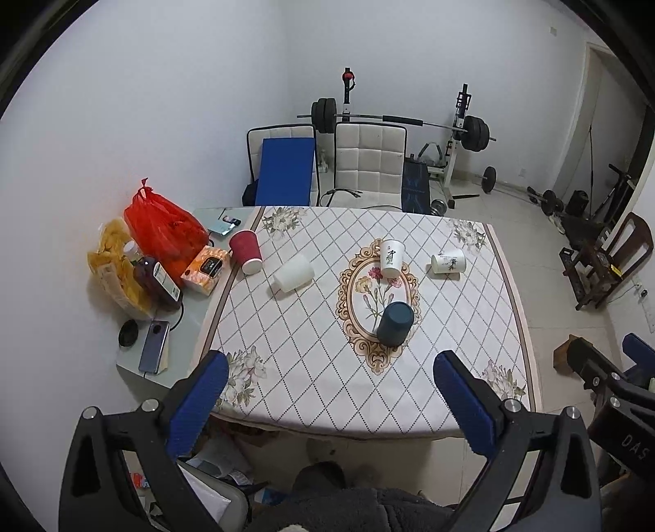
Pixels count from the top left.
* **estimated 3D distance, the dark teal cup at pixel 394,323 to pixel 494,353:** 30.6 cm.
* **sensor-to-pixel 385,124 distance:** 117.6 cm.
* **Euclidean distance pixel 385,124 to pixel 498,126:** 165.6 cm.
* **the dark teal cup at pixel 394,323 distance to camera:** 47.6 cm.
